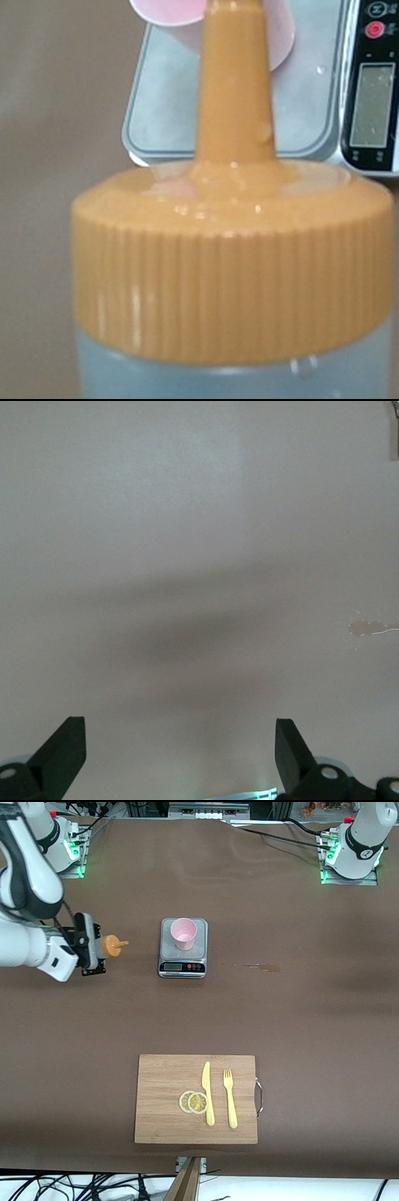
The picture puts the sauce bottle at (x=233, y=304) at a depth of 83 mm.
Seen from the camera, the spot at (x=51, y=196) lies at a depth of 470 mm.
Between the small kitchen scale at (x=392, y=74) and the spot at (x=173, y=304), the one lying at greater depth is the small kitchen scale at (x=392, y=74).
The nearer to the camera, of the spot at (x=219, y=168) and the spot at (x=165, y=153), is the spot at (x=219, y=168).
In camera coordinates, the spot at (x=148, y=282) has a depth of 86 mm.
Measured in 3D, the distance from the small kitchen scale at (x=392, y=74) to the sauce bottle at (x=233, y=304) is 290 mm.
